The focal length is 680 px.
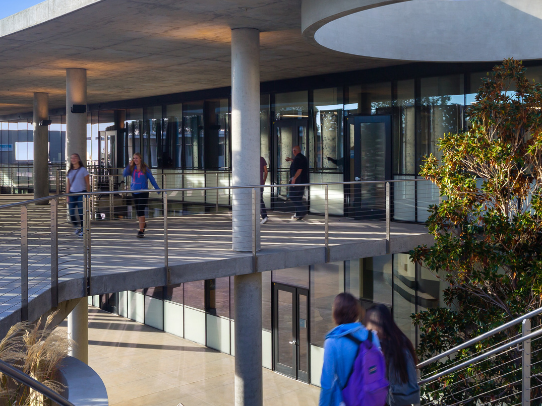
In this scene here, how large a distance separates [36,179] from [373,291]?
443 inches

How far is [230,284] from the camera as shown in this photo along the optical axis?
61.0 feet

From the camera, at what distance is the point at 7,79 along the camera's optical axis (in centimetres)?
1739

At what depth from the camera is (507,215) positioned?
7.63 metres

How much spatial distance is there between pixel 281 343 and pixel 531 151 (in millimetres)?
10440

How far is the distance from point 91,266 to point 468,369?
14.9 ft

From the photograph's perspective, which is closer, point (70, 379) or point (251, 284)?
point (70, 379)

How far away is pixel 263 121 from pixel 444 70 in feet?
20.9

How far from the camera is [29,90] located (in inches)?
796

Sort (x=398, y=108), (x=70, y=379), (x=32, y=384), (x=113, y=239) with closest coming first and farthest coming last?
(x=32, y=384), (x=70, y=379), (x=113, y=239), (x=398, y=108)

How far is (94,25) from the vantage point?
34.0 ft

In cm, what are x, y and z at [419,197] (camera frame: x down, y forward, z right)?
(-11, 1398, 306)

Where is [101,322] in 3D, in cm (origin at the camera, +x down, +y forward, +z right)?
(399, 2300, -566)

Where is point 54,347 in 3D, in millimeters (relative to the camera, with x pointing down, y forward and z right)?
(946, 4495, -1411)

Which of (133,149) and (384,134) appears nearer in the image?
(384,134)

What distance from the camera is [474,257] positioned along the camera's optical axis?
7597 millimetres

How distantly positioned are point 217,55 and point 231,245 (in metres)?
4.32

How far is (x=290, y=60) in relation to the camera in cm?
1388

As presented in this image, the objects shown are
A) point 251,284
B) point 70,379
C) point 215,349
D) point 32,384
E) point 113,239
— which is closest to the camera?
point 32,384

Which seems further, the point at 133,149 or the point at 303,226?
the point at 133,149

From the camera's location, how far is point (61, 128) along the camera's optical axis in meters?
41.7

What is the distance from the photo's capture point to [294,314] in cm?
1647

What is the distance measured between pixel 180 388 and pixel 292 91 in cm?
774
